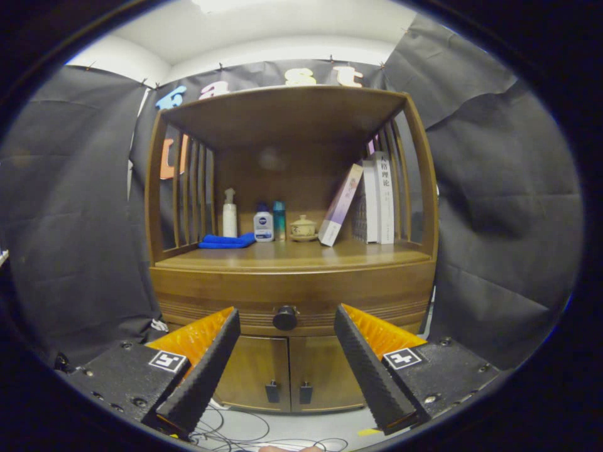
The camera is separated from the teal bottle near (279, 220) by 0.629m.
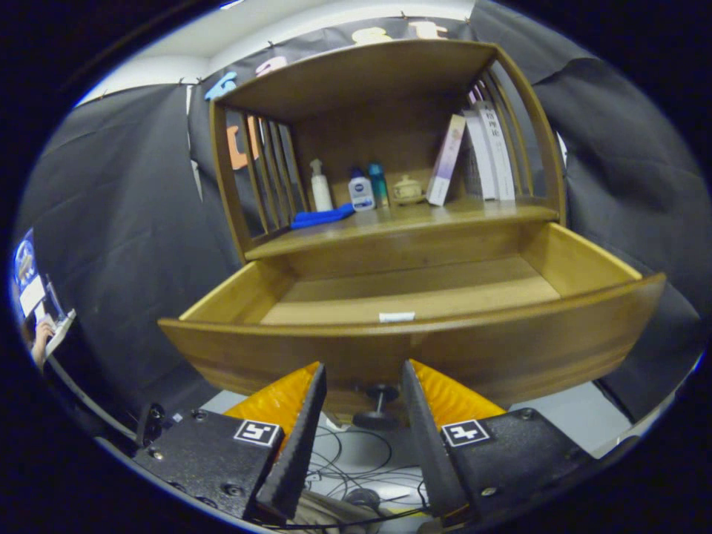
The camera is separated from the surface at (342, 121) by 0.575m.
